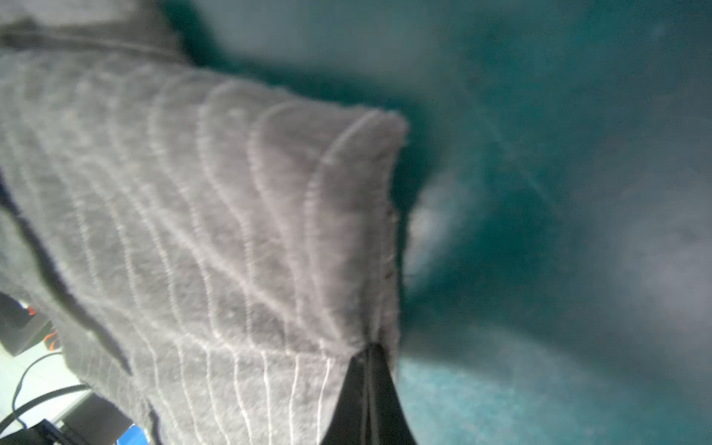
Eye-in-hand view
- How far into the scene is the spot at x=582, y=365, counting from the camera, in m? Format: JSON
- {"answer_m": 0.067}
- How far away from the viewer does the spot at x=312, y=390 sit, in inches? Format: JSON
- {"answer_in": 4.2}
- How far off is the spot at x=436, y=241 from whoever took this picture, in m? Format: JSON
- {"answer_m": 0.068}
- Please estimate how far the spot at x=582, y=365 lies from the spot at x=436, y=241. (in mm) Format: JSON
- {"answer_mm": 50}
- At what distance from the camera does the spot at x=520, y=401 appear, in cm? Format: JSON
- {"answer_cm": 8.2}
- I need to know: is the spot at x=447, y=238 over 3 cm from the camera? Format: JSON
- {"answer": true}
